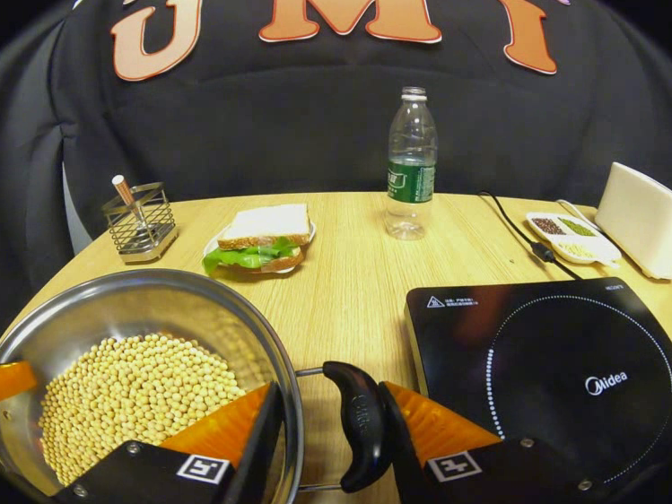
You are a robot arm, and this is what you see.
### Can you tell how far the induction cooktop at pixel (557, 366) is from the camera? Answer in a sentence.
The induction cooktop at pixel (557, 366) appears at a camera distance of 5.4 inches.

### Where along the depth axis is the spot at pixel (384, 319), counting from the camera? Answer in a sentence.
The z-distance from the camera to the spot at pixel (384, 319) is 10.3 inches.

### Please tell me the depth of the spot at pixel (239, 117) as seen from the camera. Answer in a sentence.
The z-distance from the camera to the spot at pixel (239, 117) is 19.5 inches.

### The spot at pixel (510, 315) — depth? Answer in a sentence.
From the viewpoint of this photo, the spot at pixel (510, 315) is 7.2 inches away.

### Which is further into the scene, the spot at pixel (203, 380) or the spot at pixel (519, 218)? Answer in a sentence.
Comparing how far the spot at pixel (203, 380) and the spot at pixel (519, 218) are from the camera, the farther is the spot at pixel (519, 218).

### how far the induction cooktop at pixel (557, 366) from the spot at pixel (203, 380)
Answer in a sentence.
A string stretched from the induction cooktop at pixel (557, 366) to the spot at pixel (203, 380) would measure 10.0 inches.

### what depth is the spot at pixel (301, 268) at
Answer in a sentence.
In this image, the depth of the spot at pixel (301, 268) is roughly 13.4 inches.

